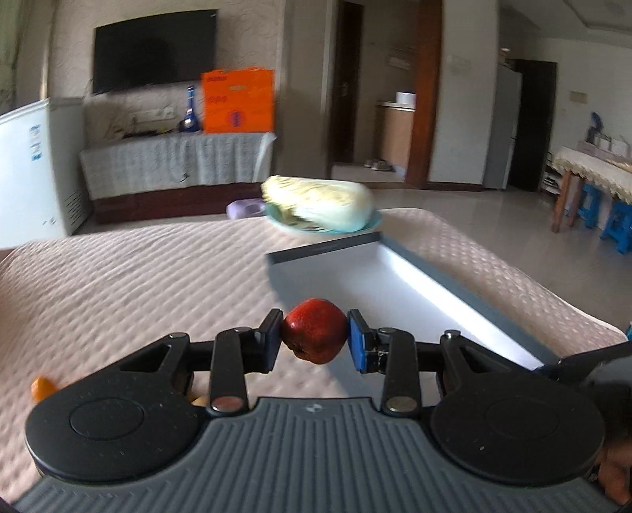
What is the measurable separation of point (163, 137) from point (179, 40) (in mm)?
752

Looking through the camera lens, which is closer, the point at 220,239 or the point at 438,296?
the point at 438,296

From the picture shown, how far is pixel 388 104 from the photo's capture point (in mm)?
3125

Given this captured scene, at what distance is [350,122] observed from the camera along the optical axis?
3.375 m

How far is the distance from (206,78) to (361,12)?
8.482ft

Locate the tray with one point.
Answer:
(454, 284)

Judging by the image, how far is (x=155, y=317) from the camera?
294 mm

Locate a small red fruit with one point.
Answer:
(314, 330)

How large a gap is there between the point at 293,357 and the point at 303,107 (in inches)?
81.83

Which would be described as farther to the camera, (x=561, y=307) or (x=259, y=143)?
(x=259, y=143)

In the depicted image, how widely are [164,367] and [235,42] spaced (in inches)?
88.28

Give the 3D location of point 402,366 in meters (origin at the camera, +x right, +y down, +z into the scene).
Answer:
(0.025, 0.034, 0.077)

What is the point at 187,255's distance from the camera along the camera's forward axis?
420 mm

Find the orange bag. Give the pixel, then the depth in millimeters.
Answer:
[238,101], 1508 millimeters

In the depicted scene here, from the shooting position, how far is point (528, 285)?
1.250 ft

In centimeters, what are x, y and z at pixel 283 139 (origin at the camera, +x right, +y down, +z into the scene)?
(-23.7, -79.8, 206.6)

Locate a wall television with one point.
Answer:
[155, 49]

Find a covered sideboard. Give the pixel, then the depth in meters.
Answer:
(174,158), 1.542 meters

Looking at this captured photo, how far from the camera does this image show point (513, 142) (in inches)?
109.74

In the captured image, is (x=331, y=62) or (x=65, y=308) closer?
(x=65, y=308)

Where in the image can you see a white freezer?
[36,166]

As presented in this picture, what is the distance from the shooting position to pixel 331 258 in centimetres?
38.9

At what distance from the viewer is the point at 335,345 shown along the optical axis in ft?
0.444
